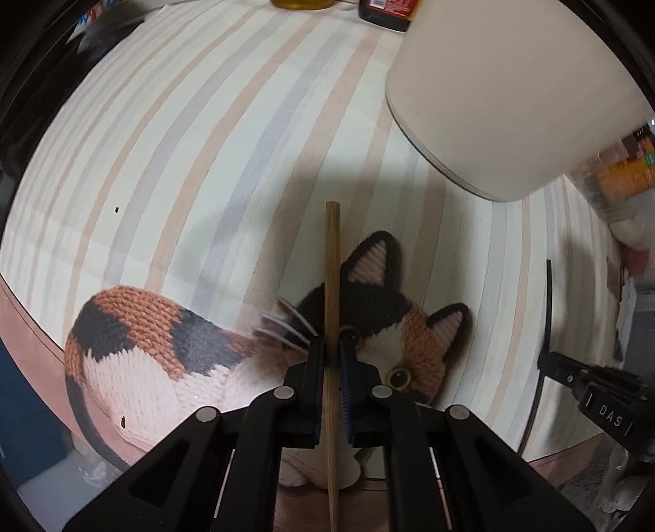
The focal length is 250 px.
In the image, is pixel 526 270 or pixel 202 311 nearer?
pixel 202 311

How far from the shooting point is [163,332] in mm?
132

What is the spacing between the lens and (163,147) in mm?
138

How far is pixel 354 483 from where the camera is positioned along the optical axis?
0.137 m

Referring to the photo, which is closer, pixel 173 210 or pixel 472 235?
pixel 173 210

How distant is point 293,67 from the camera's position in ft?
0.519

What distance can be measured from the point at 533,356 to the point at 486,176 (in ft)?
0.544

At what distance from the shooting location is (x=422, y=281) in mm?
155

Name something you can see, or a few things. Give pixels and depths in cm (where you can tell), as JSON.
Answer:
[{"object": "knitted cat mat", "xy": [164, 348], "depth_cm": 13.1}, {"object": "striped tablecloth", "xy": [184, 143], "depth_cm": 14.1}, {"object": "cream container", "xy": [512, 102]}, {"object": "wooden chopstick", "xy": [332, 287], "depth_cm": 13.1}]

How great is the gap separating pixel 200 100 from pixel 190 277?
0.481 ft

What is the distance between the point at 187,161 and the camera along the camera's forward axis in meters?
0.141

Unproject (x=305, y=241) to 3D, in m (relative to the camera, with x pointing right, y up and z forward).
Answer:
(-0.015, 0.023, 0.147)

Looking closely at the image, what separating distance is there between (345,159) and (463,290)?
122 mm

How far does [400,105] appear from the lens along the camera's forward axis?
0.466 feet

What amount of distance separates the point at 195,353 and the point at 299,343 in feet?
0.216

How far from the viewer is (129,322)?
12.8cm

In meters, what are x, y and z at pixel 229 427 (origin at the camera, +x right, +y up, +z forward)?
(-0.031, -0.045, 0.062)
